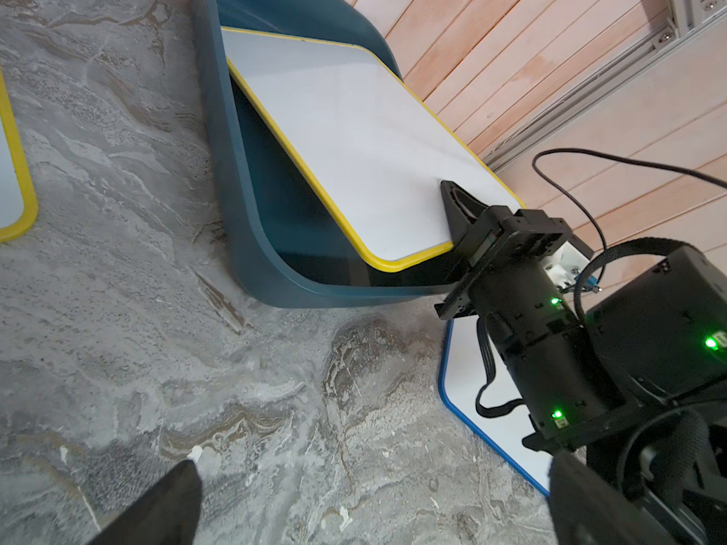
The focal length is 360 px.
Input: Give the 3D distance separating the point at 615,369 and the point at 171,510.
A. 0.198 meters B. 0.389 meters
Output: A. 0.198 meters
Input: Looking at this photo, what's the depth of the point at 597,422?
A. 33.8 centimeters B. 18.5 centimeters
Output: B. 18.5 centimeters
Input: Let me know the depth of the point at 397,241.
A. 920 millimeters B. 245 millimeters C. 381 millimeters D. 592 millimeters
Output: B. 245 millimeters
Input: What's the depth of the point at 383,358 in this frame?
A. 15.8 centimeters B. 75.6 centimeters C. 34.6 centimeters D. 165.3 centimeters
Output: C. 34.6 centimeters
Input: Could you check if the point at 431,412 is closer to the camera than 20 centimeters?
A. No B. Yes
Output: A. No
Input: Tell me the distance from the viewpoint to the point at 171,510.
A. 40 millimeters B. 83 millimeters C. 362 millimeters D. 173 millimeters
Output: B. 83 millimeters
